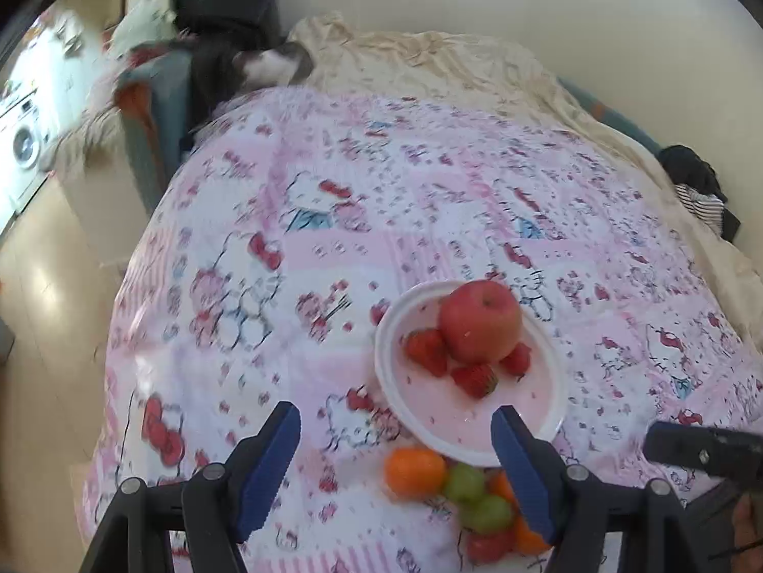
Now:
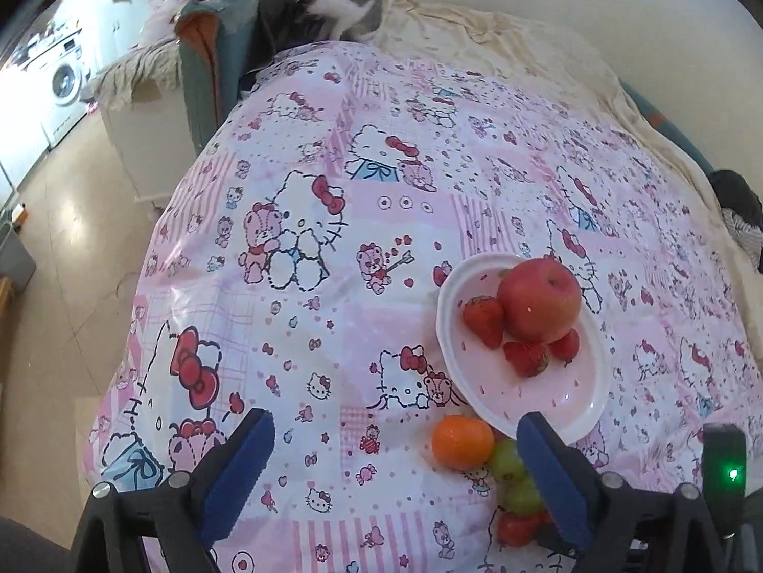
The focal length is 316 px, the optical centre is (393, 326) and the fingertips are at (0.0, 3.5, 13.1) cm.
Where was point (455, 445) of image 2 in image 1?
[408, 477]
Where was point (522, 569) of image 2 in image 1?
out of view
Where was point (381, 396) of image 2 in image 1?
[332, 439]
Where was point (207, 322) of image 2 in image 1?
[168, 388]
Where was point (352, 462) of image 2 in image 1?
[314, 502]
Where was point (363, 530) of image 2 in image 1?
[328, 563]
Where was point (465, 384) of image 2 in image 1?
[411, 418]
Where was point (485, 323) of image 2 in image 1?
[426, 354]
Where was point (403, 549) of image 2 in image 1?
out of view
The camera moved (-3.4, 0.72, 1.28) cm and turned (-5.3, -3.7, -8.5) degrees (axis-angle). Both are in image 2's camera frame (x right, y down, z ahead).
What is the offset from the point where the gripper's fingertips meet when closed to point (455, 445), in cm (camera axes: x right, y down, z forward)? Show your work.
In image 1: (408, 477)
Lens distortion: too large to triangulate
Depth ≈ 19.7 cm
Right of the camera ≈ 4.1 cm
Down from the camera ≈ 8.0 cm
Offset = (right, down, depth) − fingertips = (4.1, 8.0, 19.7) − (0.0, 3.5, 13.1) = (4.1, 4.5, 6.6) cm
If I closed now, would that point be between the fingertips? no
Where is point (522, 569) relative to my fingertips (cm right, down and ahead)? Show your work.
In image 1: out of view, so can't triangulate
Depth ≈ 17.9 cm
Right of the camera ≈ 10.1 cm
Down from the camera ≈ 19.2 cm
Offset = (right, down, depth) − fingertips = (10.1, 19.2, 17.9) − (0.0, 3.5, 13.1) = (10.1, 15.7, 4.8) cm
If I closed now, would that point be between the fingertips? no
